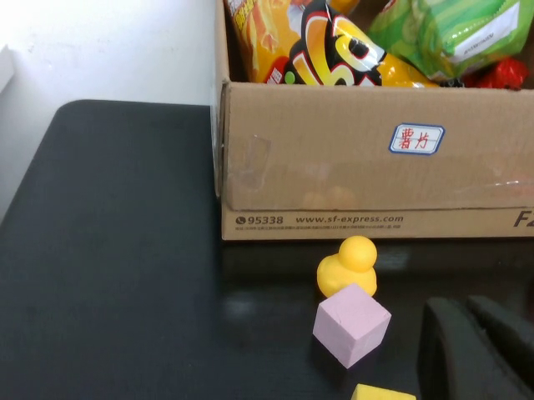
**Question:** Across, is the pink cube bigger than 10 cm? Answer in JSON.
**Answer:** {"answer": false}

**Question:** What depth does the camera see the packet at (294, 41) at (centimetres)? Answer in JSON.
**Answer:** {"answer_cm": 38.5}

